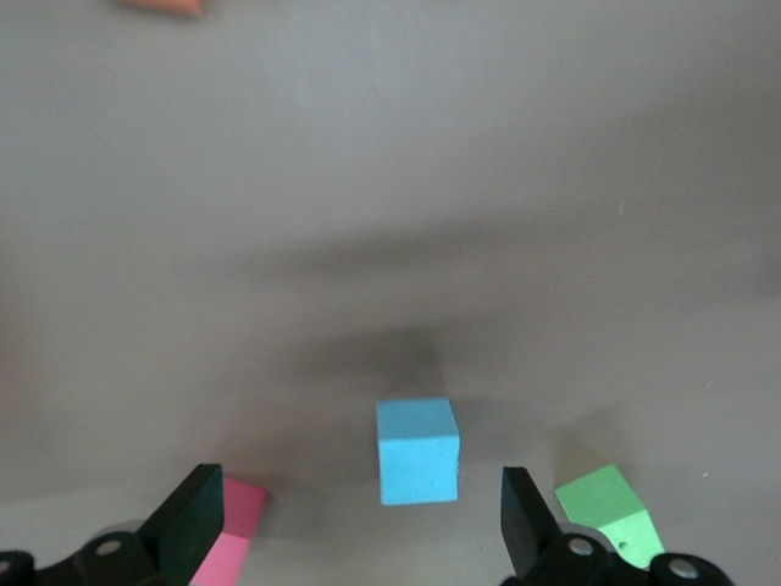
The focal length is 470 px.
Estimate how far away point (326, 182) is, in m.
0.346
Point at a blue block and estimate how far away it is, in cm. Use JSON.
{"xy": [419, 442], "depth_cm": 35.1}
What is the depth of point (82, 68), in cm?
31.4
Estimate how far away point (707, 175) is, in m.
0.360
